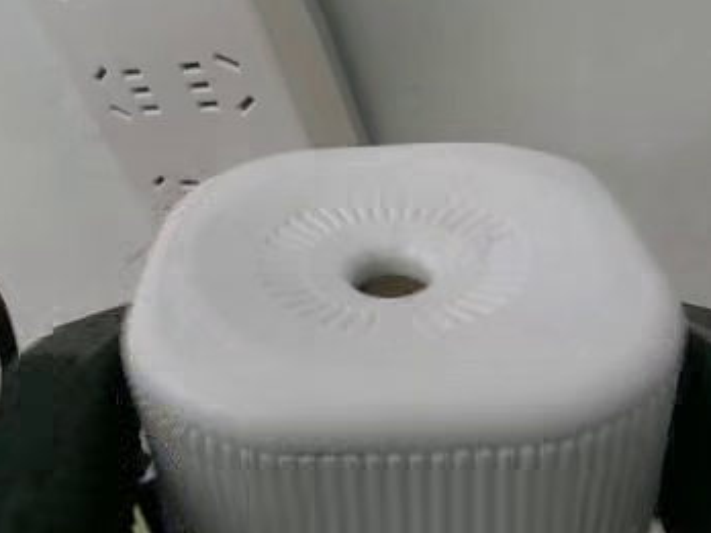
From the camera's viewpoint, the farther of point [503, 515] and point [411, 74] is point [411, 74].
Of point [146, 127] and the white mosquito repellent heater at [395, 364], the more remote from the camera is point [146, 127].
Seen from the camera, point [146, 435] lies at a depth of 78mm.
In the real scene, the white mosquito repellent heater at [395, 364] and point [146, 435] are separated by 26mm, point to point.
The image puts point [311, 378] at a depth of 69mm.
Measured in 3D, the distance from point [311, 378] to point [411, 74] is 167mm.
